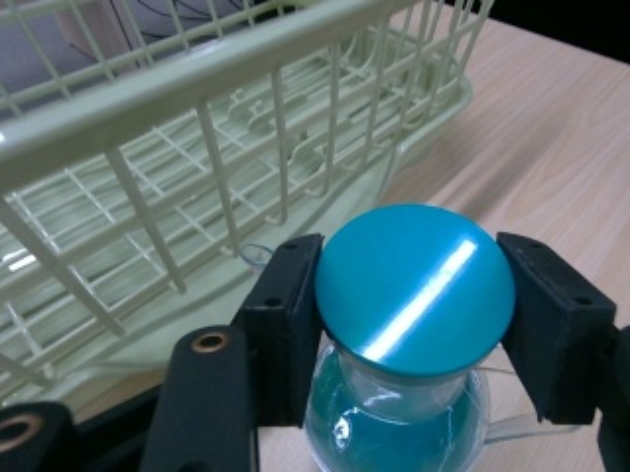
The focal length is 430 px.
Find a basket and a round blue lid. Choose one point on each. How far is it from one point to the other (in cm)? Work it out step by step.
Basket: at (233, 132), depth ≈ 29.9 cm
Round blue lid: at (414, 284), depth ≈ 7.9 cm
Gap across the image ≈ 13.5 cm
Depth gap = 29.9 - 7.9 = 22.0 cm
Straight-line distance = sqrt(gap across the image^2 + depth gap^2) = sqrt(13.5^2 + 22.0^2) = 25.8 cm
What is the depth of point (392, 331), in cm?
7.3
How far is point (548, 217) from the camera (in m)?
0.295
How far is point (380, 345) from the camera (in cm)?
7.1
